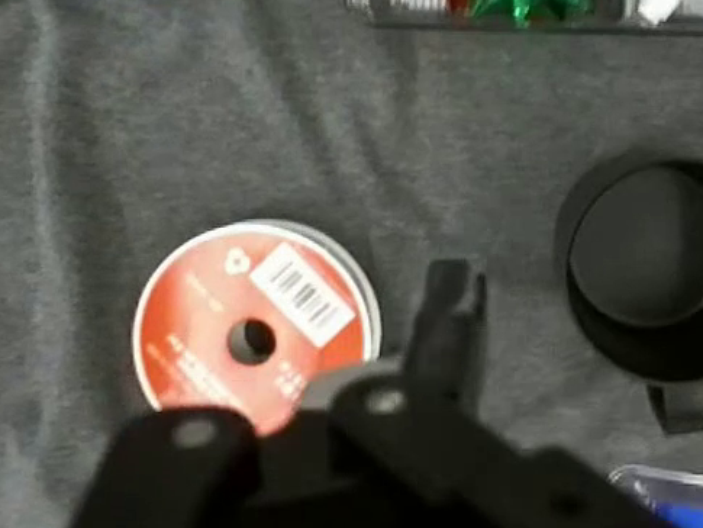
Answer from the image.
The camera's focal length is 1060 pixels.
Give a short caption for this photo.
Gripper over an orange spool

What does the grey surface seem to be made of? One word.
Fabric

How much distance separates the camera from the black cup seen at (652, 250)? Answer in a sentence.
The black cup seen at (652, 250) lies at roughly 17.6 inches from the camera.

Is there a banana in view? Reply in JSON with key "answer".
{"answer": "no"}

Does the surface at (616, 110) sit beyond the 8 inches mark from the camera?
Yes.

